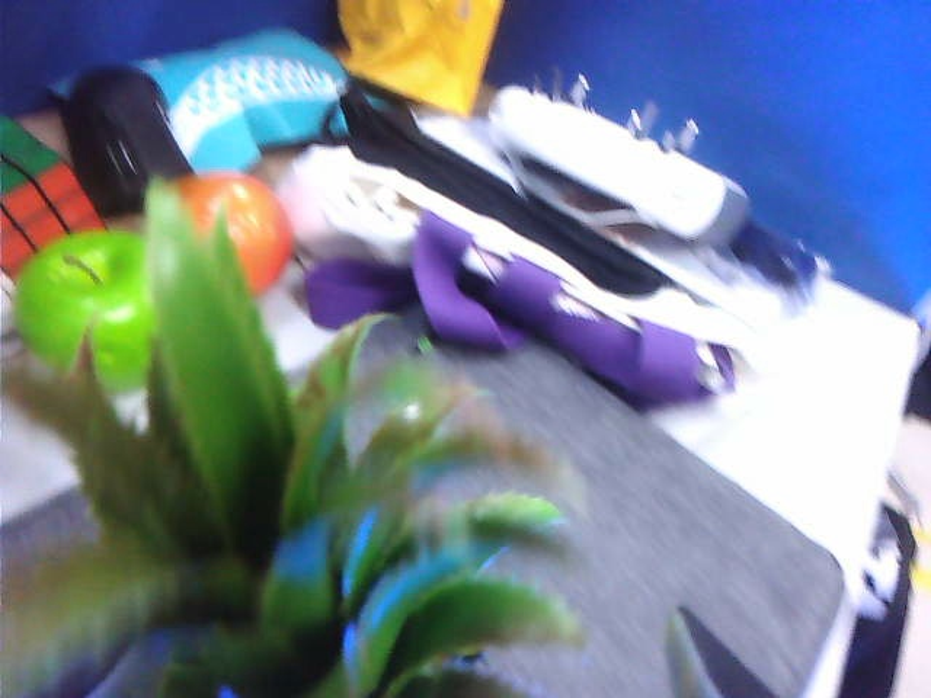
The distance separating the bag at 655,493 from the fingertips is 26.3 cm.
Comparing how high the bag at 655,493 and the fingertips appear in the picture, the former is higher.
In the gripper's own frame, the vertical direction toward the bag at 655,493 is down.
